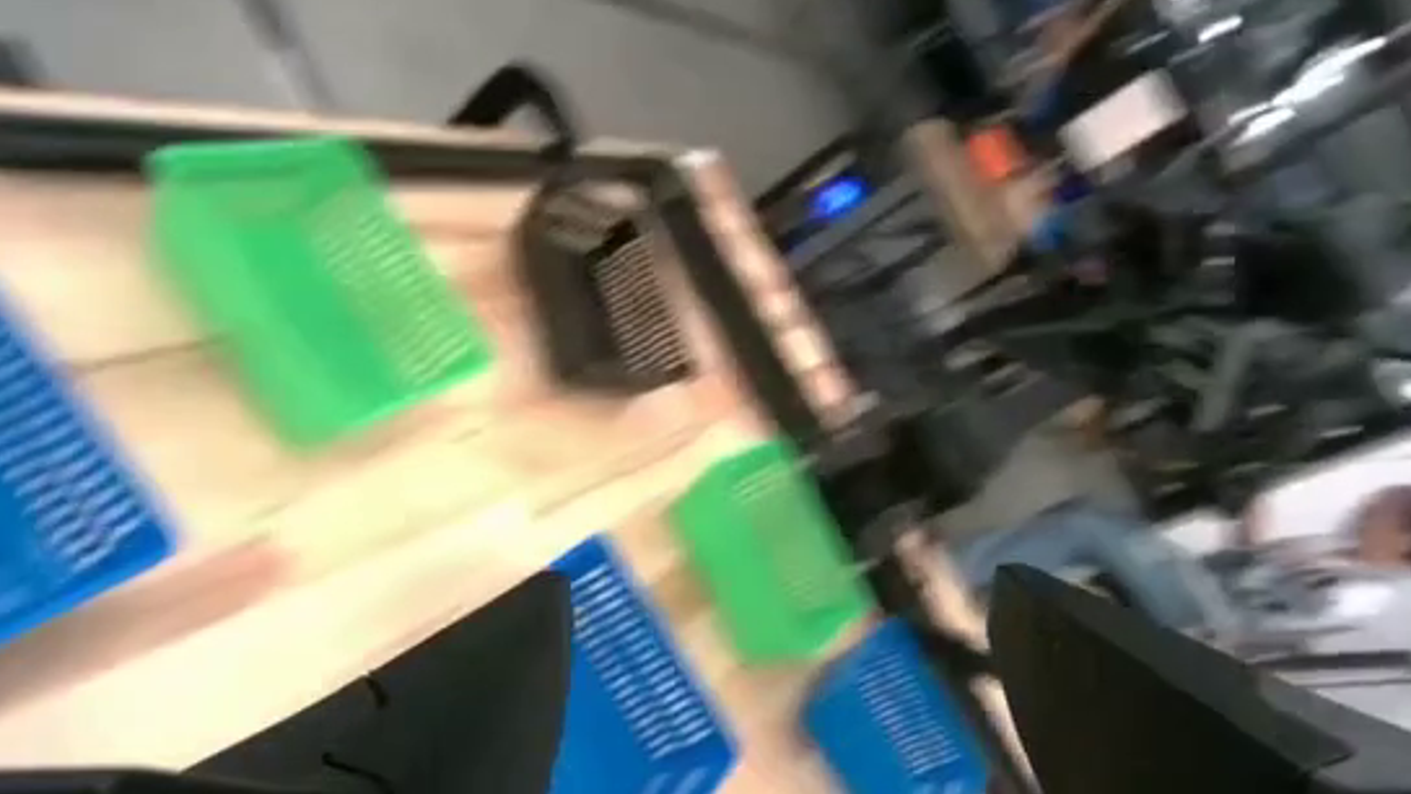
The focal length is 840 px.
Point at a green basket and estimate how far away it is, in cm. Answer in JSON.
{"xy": [299, 268], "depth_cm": 47.6}
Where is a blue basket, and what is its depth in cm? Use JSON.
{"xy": [11, 520], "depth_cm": 32.1}
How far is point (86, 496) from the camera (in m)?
0.315
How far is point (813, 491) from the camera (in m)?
0.801
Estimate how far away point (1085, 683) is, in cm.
8.3
